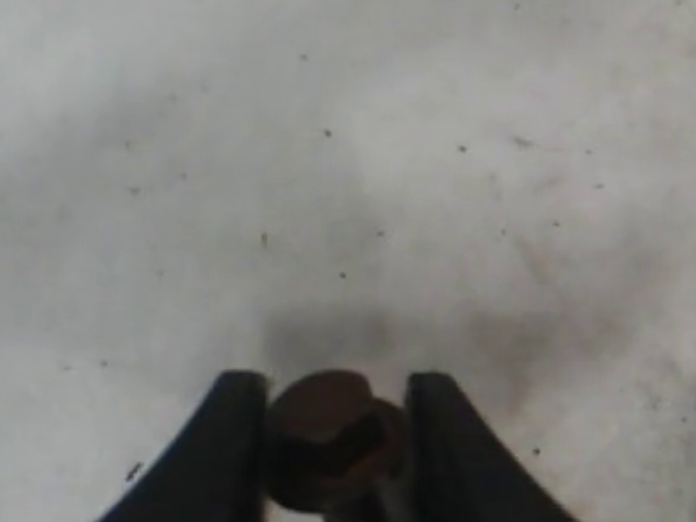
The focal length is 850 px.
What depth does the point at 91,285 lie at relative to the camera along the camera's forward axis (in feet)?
0.418

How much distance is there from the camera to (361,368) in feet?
0.470

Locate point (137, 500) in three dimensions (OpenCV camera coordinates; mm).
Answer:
(-20, 23, 83)

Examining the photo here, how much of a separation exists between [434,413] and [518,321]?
0.051m

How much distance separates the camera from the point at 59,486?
0.439ft

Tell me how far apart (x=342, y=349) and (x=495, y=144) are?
1.65 inches

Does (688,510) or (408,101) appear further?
(688,510)

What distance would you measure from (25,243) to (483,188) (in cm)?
7.2

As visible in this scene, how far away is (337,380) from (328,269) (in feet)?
0.077

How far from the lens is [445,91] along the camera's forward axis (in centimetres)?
13.6

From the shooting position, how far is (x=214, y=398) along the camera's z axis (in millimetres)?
106

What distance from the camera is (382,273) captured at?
5.52 inches

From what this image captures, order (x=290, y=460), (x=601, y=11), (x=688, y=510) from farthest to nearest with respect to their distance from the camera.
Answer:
(x=688, y=510)
(x=601, y=11)
(x=290, y=460)

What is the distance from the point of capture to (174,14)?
121mm

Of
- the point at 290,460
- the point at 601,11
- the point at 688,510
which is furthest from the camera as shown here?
the point at 688,510

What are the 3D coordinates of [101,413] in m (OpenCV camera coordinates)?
(-0.038, 0.023, 0.133)

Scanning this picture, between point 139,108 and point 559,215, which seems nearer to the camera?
point 139,108

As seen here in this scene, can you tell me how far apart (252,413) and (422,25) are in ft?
0.217

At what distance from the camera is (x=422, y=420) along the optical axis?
102mm

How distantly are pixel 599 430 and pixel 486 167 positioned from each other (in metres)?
0.054

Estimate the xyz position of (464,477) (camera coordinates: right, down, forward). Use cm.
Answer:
(1.2, 2.2, 8.9)

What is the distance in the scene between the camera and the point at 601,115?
14.4 centimetres
